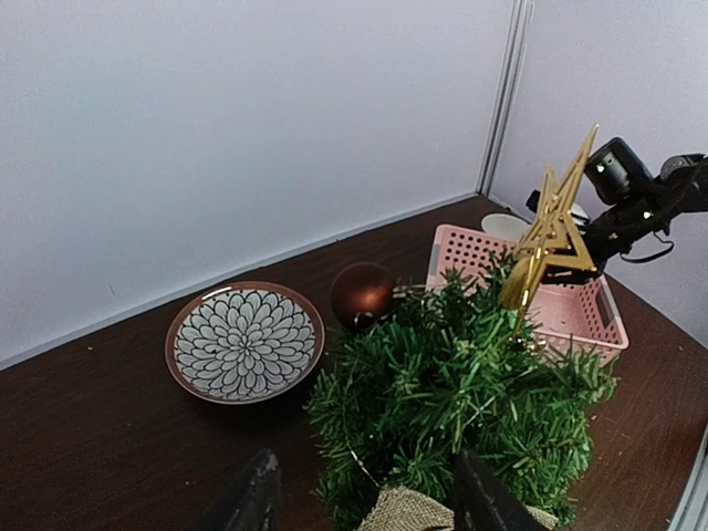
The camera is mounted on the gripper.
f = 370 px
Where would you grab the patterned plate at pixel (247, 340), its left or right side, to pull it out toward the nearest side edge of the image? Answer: left
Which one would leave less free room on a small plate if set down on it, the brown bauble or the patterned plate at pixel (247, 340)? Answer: the patterned plate
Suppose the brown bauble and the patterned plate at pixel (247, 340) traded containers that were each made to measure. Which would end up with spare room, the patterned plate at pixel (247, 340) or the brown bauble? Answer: the brown bauble
